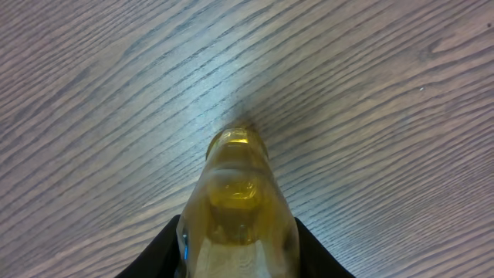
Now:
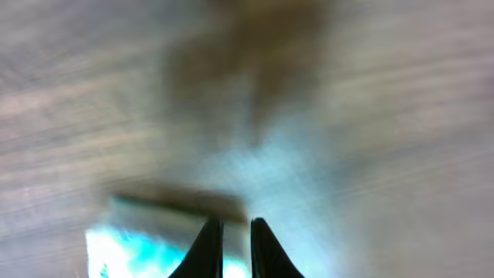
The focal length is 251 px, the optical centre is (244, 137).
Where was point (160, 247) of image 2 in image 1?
out of view
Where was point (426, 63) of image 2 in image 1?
[125, 259]
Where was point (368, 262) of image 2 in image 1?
out of view
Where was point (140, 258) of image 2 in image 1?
out of view
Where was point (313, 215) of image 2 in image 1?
out of view
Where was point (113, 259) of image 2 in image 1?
out of view
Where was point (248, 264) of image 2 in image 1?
out of view
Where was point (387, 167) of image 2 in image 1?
out of view
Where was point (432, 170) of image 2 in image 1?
out of view
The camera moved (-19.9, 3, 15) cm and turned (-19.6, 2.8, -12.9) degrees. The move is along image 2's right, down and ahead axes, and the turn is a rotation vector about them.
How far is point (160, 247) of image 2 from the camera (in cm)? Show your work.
In image 1: out of view, so can't triangulate
Depth: about 13.5 cm
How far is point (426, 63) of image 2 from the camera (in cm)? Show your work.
In image 1: (125, 259)
Lens distortion: small
Corrected for the turn = (125, 259) rotated by (19.6, -2.8, 12.9) degrees = (106, 139)
Shift in x = 106 - 426 = -320 px
Pixels from centre = 106 - 244 = -138 px
Depth = (focal length * move right - pixels from centre * move ahead) / shift = (251 * (-19.9) - (-138) * 15) / (-320) = (-4994.9 - (-2070)) / (-320) = -2924.9 / (-320) = 9.1 cm
